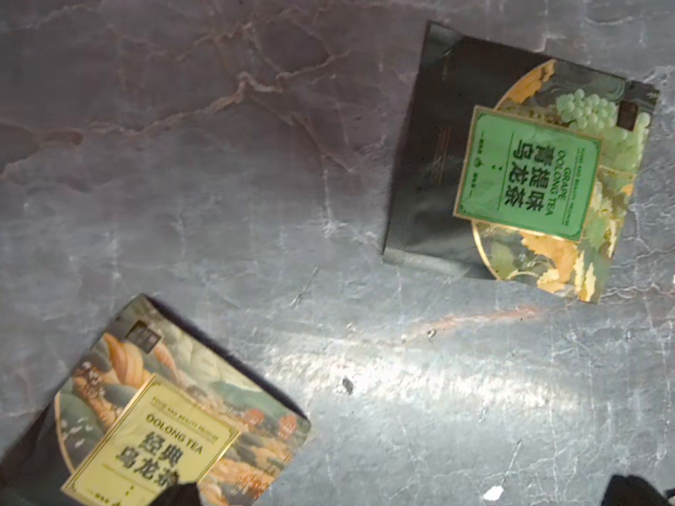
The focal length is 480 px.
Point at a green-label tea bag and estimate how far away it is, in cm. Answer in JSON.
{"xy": [521, 164], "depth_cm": 17.4}
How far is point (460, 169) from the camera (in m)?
0.172
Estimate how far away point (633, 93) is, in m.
0.180
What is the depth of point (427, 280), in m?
0.183
